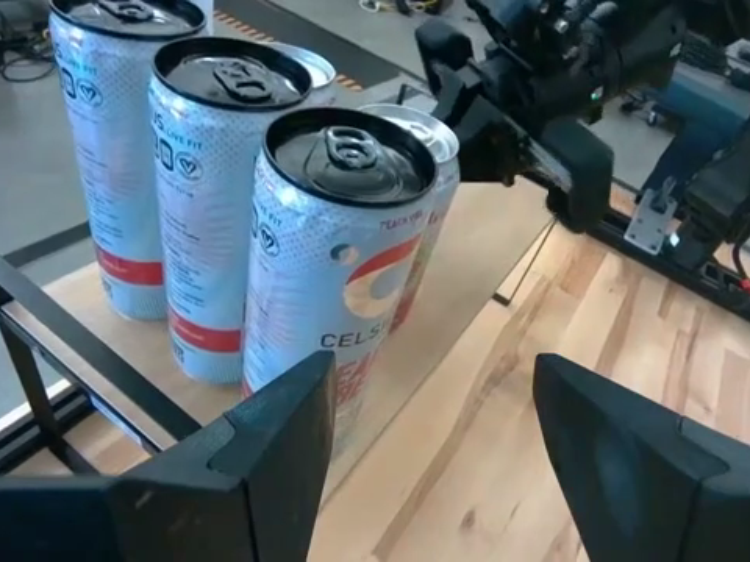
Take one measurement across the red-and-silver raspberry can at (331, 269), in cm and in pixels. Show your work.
Actual size ≈ 5.1 cm
Opposite edges: (253, 242), (400, 293)
Size in pixels = √((400 - 253)² + (293 - 242)²) = 156 px
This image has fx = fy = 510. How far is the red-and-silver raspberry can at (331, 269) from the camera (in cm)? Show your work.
Distance = focal length · actual size / size in pixels = 510 · 5.1 / 156 = 16.7 cm
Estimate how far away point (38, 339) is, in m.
0.259
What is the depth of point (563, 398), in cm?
9.1
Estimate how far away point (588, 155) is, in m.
0.261
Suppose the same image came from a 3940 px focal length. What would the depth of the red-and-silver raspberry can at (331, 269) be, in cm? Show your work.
Distance = focal length · actual size / size in pixels = 3940 · 5.1 / 156 = 128.8 cm
